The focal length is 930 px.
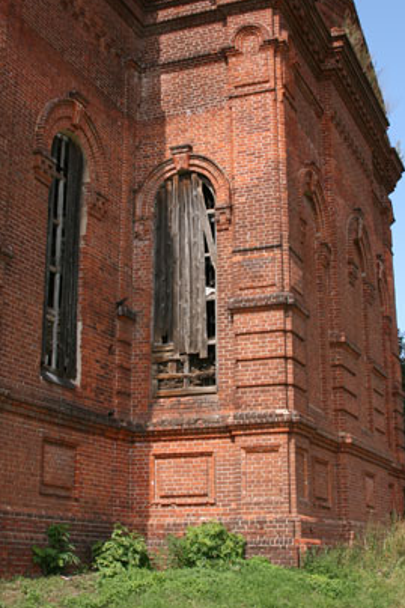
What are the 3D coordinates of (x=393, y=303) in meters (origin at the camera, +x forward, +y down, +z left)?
(23.13, -0.02, -4.74)

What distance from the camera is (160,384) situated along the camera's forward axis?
14.5 m

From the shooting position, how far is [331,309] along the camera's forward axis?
55.8 ft

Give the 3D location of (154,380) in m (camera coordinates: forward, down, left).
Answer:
(14.49, 1.17, 0.75)

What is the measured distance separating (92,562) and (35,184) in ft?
17.1

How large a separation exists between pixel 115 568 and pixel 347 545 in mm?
4459

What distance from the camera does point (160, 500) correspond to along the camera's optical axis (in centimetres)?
1380

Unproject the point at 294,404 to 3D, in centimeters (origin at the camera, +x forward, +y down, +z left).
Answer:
(1347, 143, -132)

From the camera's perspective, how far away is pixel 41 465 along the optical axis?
39.4 feet

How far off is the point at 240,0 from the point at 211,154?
8.53 ft

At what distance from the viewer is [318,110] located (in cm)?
1755

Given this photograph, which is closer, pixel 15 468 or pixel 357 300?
pixel 15 468

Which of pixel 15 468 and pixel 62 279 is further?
pixel 62 279

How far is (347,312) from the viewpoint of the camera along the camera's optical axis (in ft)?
58.3

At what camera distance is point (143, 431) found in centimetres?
1404

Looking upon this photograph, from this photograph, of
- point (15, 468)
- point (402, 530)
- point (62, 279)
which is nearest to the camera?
point (15, 468)

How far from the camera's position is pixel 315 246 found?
1672 cm

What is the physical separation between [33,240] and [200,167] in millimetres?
3650

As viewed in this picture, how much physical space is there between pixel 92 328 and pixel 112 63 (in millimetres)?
4589

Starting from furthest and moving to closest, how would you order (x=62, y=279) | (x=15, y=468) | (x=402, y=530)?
(x=402, y=530) → (x=62, y=279) → (x=15, y=468)

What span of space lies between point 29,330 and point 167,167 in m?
4.43

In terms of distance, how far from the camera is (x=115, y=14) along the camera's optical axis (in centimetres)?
1550

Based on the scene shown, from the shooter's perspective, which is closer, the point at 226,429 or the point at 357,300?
the point at 226,429
